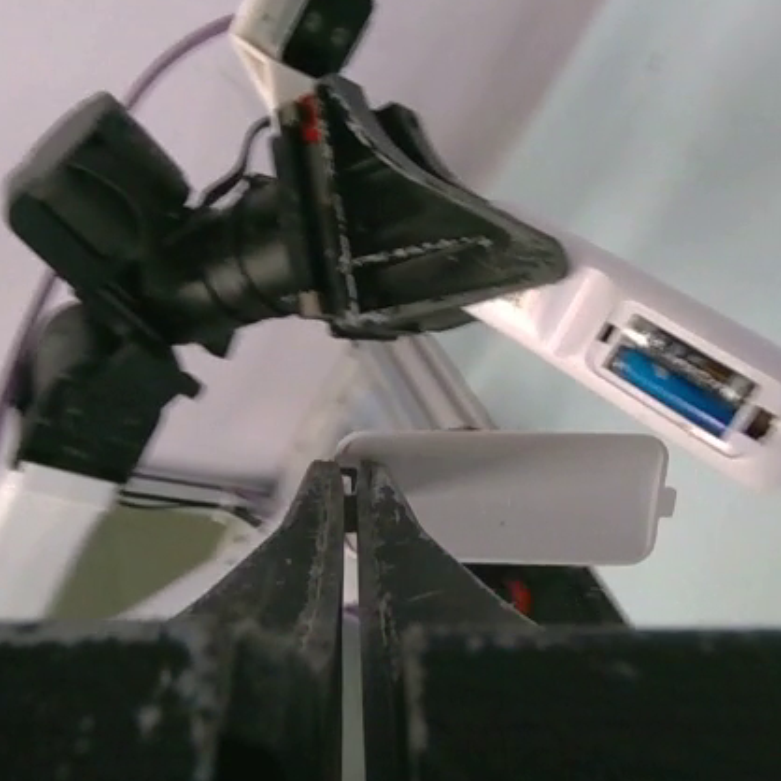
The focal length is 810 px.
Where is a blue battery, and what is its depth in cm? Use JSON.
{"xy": [662, 383], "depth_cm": 26.3}
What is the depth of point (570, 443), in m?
0.146
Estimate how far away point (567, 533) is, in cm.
15.3
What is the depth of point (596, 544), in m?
0.154
